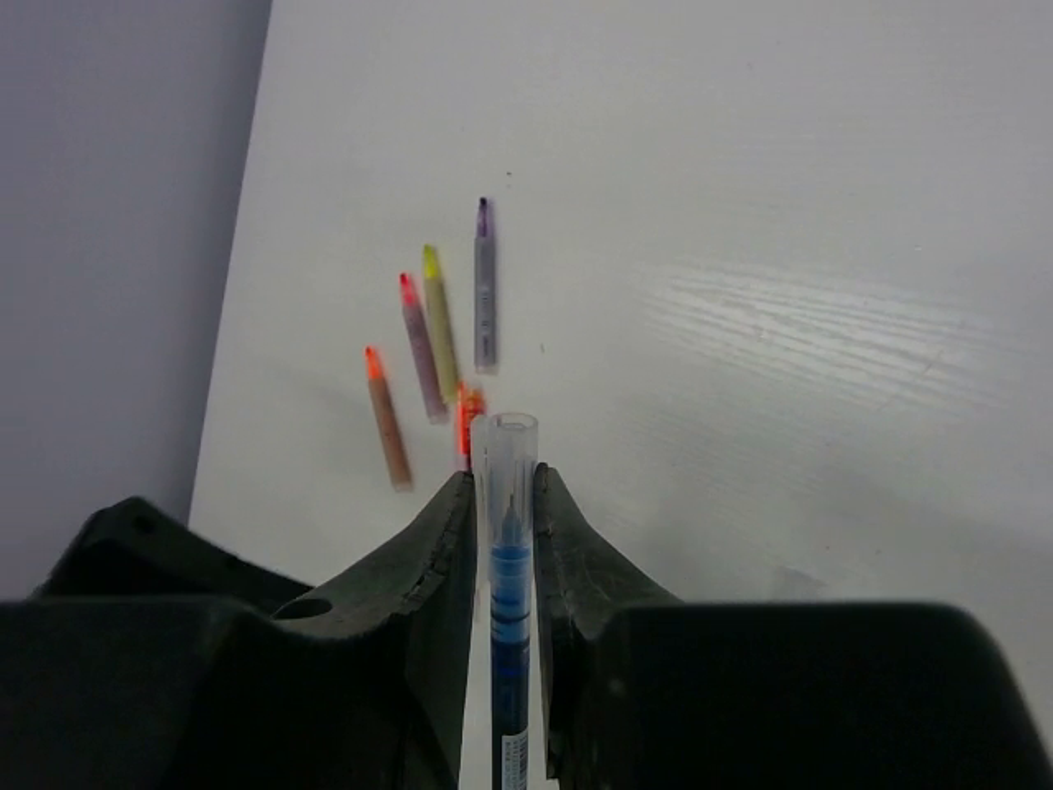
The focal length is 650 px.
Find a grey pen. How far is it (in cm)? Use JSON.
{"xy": [484, 221], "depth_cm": 38.2}
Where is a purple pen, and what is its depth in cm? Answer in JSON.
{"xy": [412, 305], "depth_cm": 42.3}
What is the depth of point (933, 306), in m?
0.24
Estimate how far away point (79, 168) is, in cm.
52.0
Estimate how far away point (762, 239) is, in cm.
28.2
